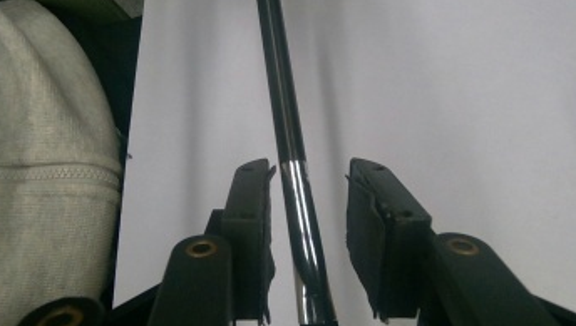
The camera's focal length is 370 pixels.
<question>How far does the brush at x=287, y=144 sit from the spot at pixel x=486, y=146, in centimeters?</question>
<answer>14.3</answer>
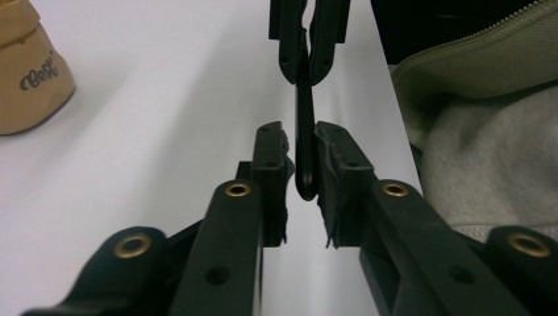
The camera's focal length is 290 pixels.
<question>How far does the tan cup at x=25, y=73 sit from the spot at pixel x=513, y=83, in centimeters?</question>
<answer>37.4</answer>
